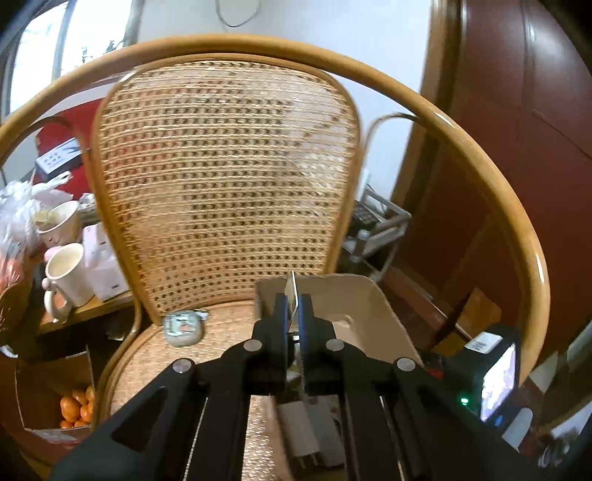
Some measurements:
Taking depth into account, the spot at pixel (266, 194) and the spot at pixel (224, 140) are 9.4 cm apart.
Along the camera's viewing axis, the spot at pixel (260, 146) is 28.0 cm out.
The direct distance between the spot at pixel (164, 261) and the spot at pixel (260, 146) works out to 20.9 cm.
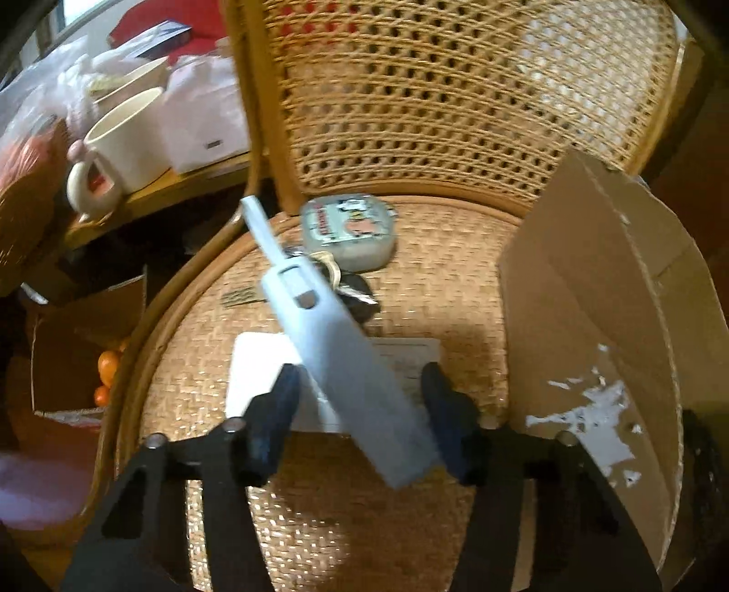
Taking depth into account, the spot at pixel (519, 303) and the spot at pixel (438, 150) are 12.9 cm apart.
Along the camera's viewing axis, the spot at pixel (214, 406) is 13.3 cm out.
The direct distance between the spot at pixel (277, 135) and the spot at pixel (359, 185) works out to 7.6 cm.
